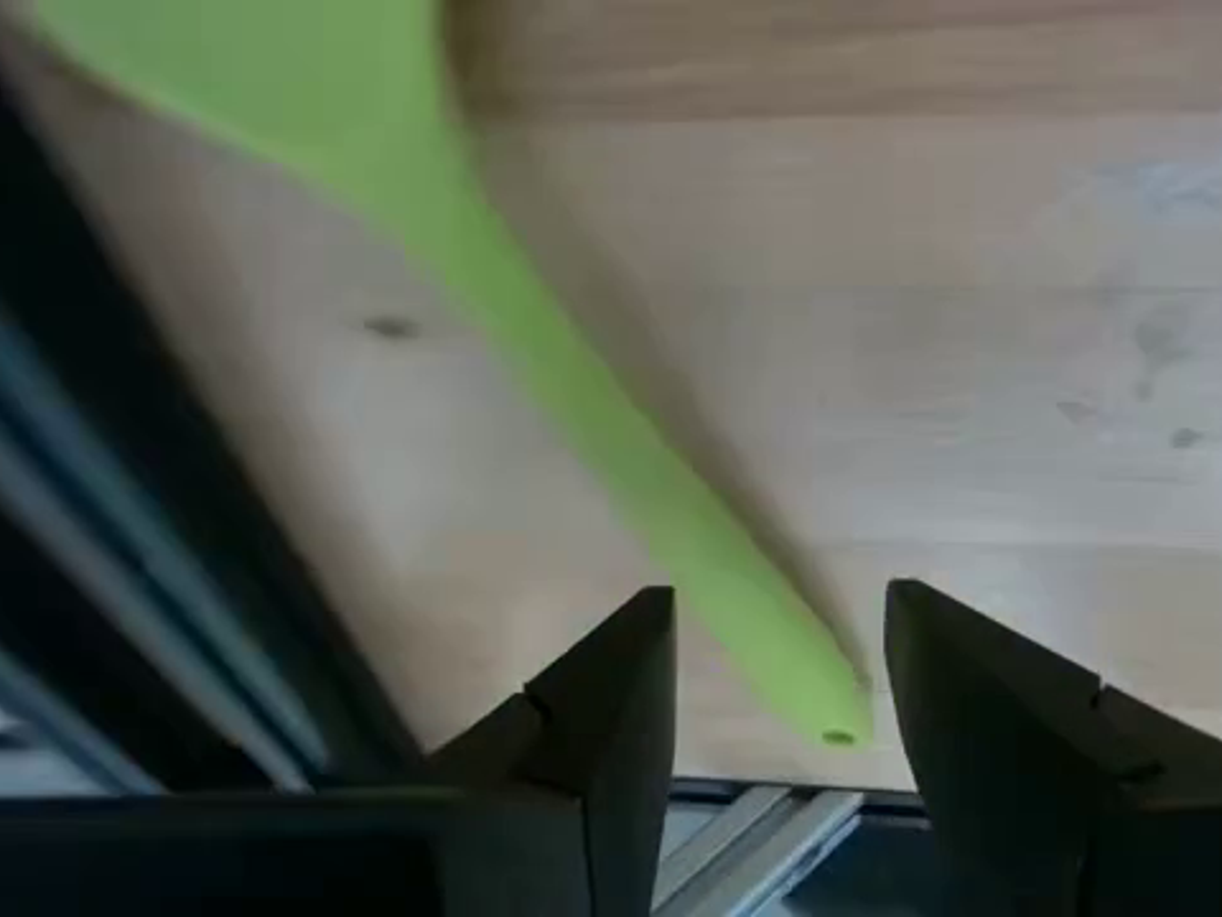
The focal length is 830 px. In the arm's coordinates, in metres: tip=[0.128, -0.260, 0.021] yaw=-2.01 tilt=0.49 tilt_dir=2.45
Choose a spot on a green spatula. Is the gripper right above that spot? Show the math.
Green spatula: at (543, 345)
Where the gripper would land: (787, 448)
Offset right in the image ~ -0.034 m
Offset up in the image ~ 0.023 m
Image right, in the arm's axes = (cos(yaw), sin(yaw)) = (cos(-2.01), sin(-2.01)) = (-0.425, -0.905)
Image up, in the arm's axes = (-sin(yaw), cos(yaw)) = (0.905, -0.425)
Move = offset right * image right + offset up * image up = -0.034 * (-0.425, -0.905) + 0.023 * (0.905, -0.425) = (0.035, 0.021) m
Goal = tip + move = (0.128, -0.260) + (0.035, 0.021) = (0.163, -0.239) m
Distance to move = sqrt(0.035**2 + 0.021**2) = 0.041 m
Lined up (within 0.02 m)? 0.041 >= 0.02, so no
